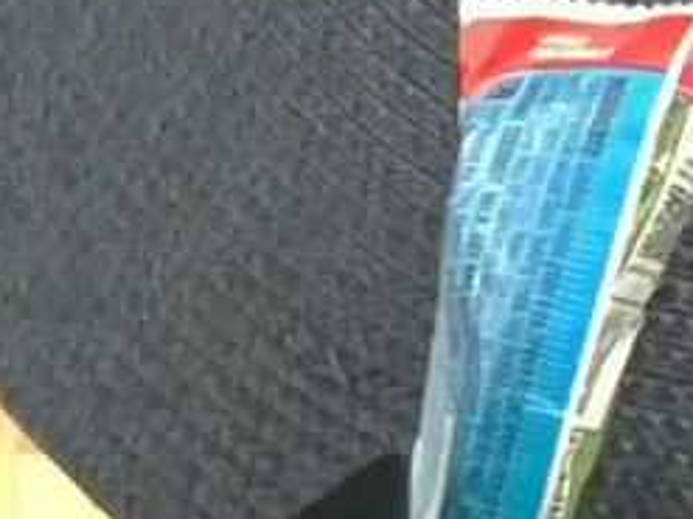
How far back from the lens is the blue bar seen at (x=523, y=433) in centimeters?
It's roughly 10.5cm from the lens.

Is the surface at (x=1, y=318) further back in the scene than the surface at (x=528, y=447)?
Yes

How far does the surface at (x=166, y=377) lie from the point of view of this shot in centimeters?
Depth: 15.2cm.

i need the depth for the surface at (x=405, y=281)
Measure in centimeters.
Approximately 14.0cm.

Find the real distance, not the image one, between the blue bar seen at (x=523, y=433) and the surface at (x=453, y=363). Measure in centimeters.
It's about 1.3cm.

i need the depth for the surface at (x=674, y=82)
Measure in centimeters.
Around 10.9cm.

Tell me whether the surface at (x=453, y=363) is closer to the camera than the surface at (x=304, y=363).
Yes

